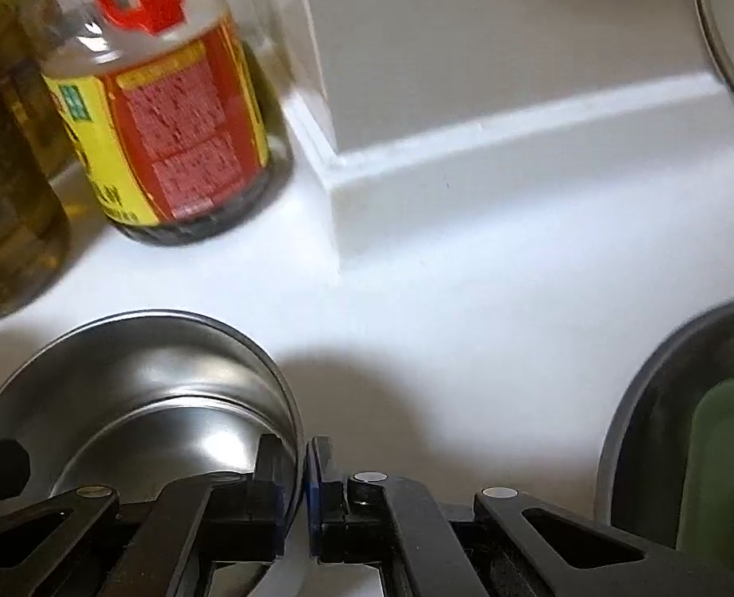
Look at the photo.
Input: Estimate the camera's range to the point at (484, 201). I need it in centimetres. Answer in a sentence.
Output: In this image, the depth of the point at (484, 201) is roughly 30.6 centimetres.
Input: Order the point at (71, 36) and the point at (332, 546) by distance to the camera: which is closest? Answer in a sentence.
Output: Between the point at (71, 36) and the point at (332, 546), the one more in the foreground is the point at (332, 546).
Input: At what distance from the camera does the point at (444, 563) appear in centimetres? Answer in a sentence.
Output: The picture puts the point at (444, 563) at a depth of 7.1 centimetres.
Input: Depth estimate for the point at (373, 533), please. I need it in centimetres. Answer in a sentence.
Output: The distance from the camera to the point at (373, 533) comes out to 9.4 centimetres.
Input: For the point at (469, 200) and the point at (515, 386), how much farther from the camera is the first in centimetres? Answer in a sentence.
Output: Along the optical axis, the point at (469, 200) is offset behind the point at (515, 386) by 5.4 centimetres.
Input: How far is it from the point at (469, 200) over to the point at (373, 533) in centimetres? Answer in a sentence.
Output: The Euclidean distance from the point at (469, 200) to the point at (373, 533) measures 23.2 centimetres.
